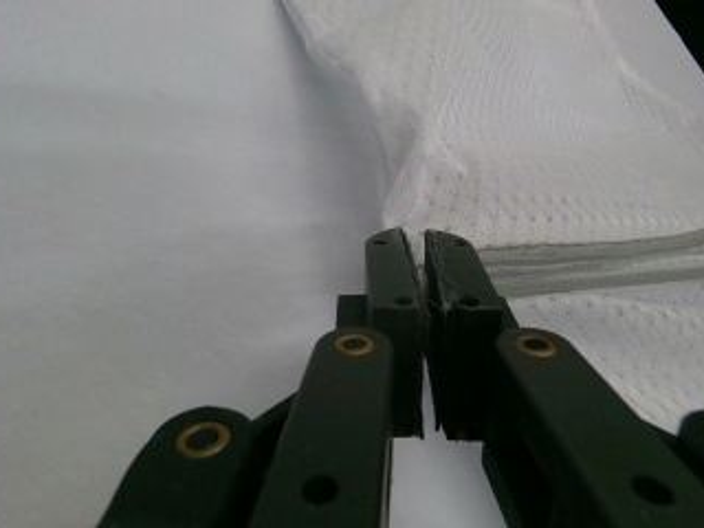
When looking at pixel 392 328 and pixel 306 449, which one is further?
pixel 392 328

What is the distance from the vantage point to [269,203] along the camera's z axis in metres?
0.145

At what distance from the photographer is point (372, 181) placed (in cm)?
16.4

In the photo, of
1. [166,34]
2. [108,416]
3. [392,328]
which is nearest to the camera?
[392,328]

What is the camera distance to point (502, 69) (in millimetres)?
247

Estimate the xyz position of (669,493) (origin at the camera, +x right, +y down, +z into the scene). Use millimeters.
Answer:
(32, 23, 46)

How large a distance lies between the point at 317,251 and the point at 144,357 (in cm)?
5.7

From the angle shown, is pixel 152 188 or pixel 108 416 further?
pixel 152 188

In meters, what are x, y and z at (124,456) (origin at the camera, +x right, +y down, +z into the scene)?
(-0.047, 0.040, 0.099)

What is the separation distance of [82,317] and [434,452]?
3.77 inches

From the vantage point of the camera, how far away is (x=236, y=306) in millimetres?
125

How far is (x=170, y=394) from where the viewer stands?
10.9cm

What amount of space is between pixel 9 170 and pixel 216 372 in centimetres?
6.8

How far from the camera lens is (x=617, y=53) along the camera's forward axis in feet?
1.172

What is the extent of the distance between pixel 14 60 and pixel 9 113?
0.058 feet

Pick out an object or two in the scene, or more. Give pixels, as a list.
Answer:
- zipper (661, 254)

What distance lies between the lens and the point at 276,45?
17.7 centimetres

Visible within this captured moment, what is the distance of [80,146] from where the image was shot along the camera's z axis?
0.409ft
